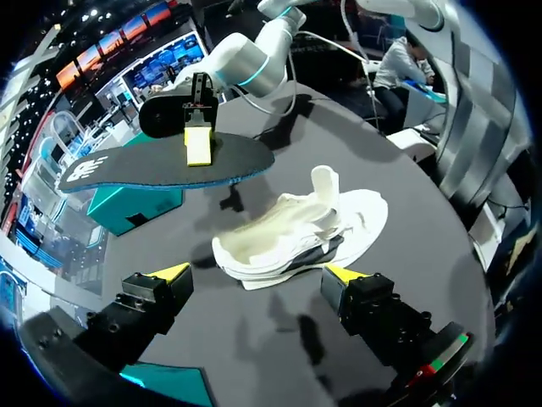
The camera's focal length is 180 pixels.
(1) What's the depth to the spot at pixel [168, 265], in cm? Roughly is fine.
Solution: 34 cm.
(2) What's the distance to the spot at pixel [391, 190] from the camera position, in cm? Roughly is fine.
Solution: 32 cm.
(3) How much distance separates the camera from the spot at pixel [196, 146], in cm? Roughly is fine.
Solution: 15 cm.
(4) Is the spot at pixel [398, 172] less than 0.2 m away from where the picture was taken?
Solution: No.
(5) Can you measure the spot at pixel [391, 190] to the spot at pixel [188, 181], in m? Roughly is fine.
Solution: 0.38 m.
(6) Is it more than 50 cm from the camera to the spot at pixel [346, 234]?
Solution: No.
